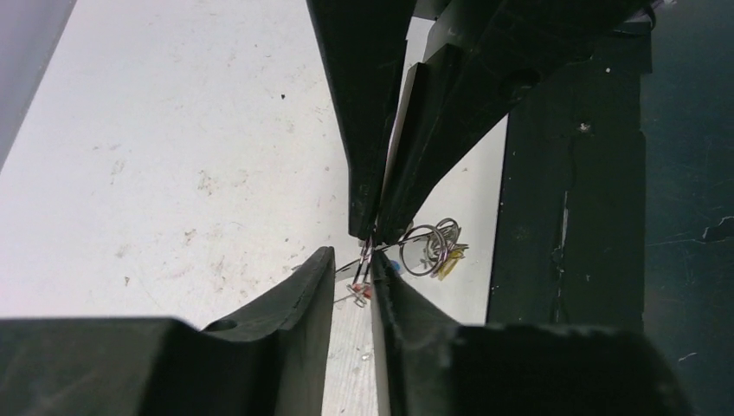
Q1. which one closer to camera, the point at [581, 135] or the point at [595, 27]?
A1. The point at [595, 27].

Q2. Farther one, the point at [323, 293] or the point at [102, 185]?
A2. The point at [102, 185].

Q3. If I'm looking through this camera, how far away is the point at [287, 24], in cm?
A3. 51.4 centimetres.

